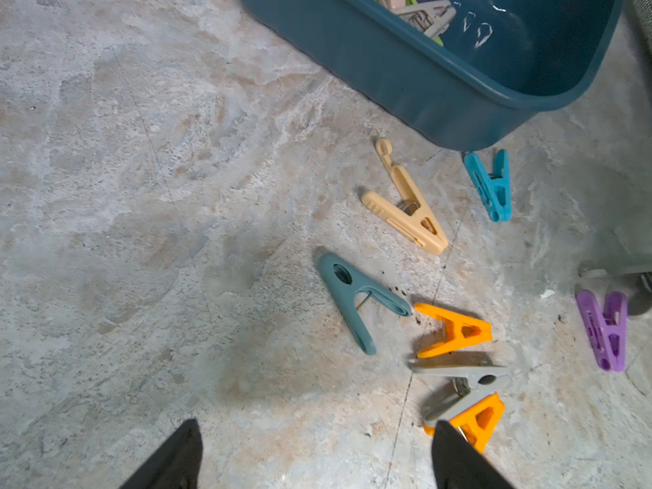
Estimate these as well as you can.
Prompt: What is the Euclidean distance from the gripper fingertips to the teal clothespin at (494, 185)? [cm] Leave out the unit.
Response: 18.9

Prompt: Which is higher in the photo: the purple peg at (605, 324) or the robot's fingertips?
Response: The purple peg at (605, 324)

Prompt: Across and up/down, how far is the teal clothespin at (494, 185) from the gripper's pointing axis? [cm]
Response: right by 12.0 and up by 3.0

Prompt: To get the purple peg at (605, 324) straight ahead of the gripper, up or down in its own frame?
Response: down

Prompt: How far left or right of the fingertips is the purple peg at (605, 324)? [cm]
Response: right by 19.0

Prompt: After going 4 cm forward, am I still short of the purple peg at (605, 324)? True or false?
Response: True

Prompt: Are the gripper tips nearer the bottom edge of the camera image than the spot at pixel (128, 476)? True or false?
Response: False

